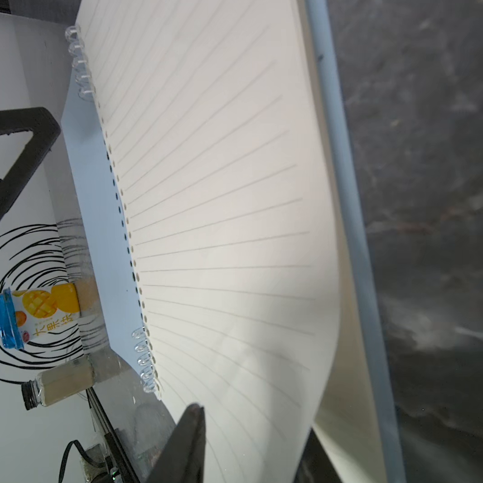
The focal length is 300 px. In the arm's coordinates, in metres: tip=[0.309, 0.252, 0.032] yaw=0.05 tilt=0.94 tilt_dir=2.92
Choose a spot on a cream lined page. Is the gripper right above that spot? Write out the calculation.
Cream lined page: pixel (195, 52)
Spot straight below the gripper: (290, 390)
Gap right in the picture ~ -0.035 m
Gap up in the picture ~ 0.105 m
Picture right, in the arm's axes = (cos(yaw), sin(yaw)) = (cos(0.05), sin(0.05)) = (0.999, 0.050)
Picture up, in the arm's axes = (-sin(yaw), cos(yaw)) = (-0.050, 0.999)
Move = gap right * picture right + gap up * picture up = -0.035 * (0.999, 0.050) + 0.105 * (-0.050, 0.999) = (-0.040, 0.103) m
Target = tip + move = (0.309, 0.252) + (-0.040, 0.103) = (0.269, 0.355) m
Length of the move = sqrt((-0.040)**2 + 0.103**2) = 0.110 m
Lined up (within 0.02 m)? 0.110 >= 0.02, so no
